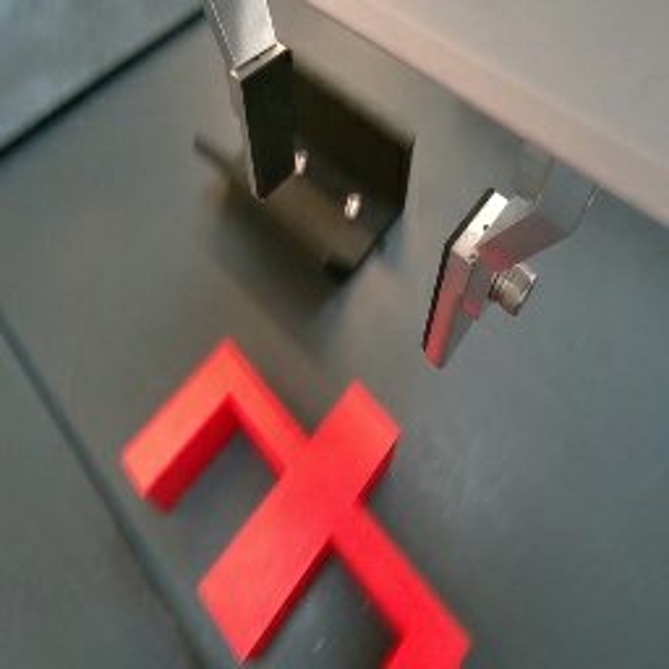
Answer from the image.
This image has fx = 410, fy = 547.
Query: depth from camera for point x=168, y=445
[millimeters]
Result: ~200 millimeters
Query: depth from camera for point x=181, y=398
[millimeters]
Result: ~209 millimeters
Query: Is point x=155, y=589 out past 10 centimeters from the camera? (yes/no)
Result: yes
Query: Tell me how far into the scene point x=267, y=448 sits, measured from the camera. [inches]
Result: ~8.1 inches
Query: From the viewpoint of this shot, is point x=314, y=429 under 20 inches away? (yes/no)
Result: yes
